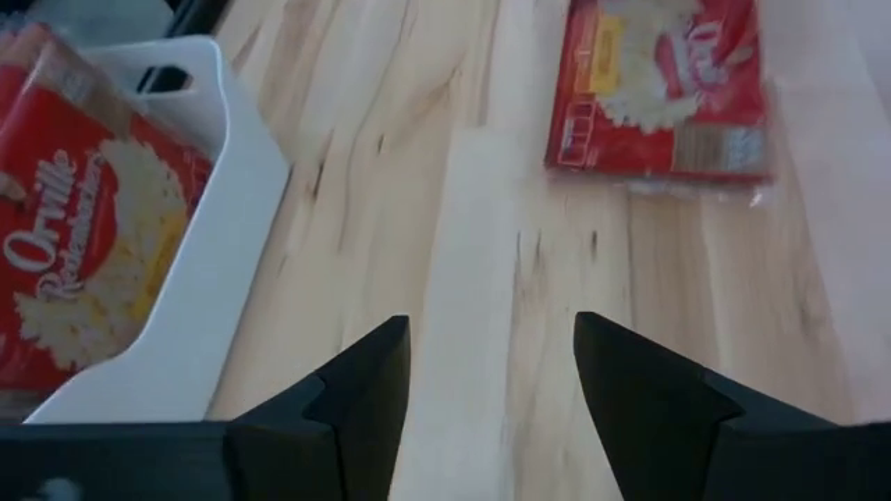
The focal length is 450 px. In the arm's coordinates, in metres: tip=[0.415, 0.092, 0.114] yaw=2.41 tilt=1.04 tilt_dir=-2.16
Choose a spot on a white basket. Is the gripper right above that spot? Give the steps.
White basket: at (153, 384)
Where the gripper would land: (530, 443)
Error right in the image ≈ -0.146 m
Error up in the image ≈ 0.019 m
Image right, in the arm's axes = (cos(yaw), sin(yaw)) = (cos(2.41), sin(2.41)) = (-0.744, 0.668)
Image up, in the arm's axes = (-sin(yaw), cos(yaw)) = (-0.668, -0.744)
Move = error right × image right + error up × image up = -0.146 × (-0.744, 0.668) + 0.019 × (-0.668, -0.744) = (0.096, -0.112) m
New position = tip + move = (0.415, 0.092) + (0.096, -0.112) = (0.511, -0.020) m
Distance to move = √(0.096² + (-0.112)²) = 0.148 m
Lined up (within 0.02 m)? 0.148 ≥ 0.02, so no
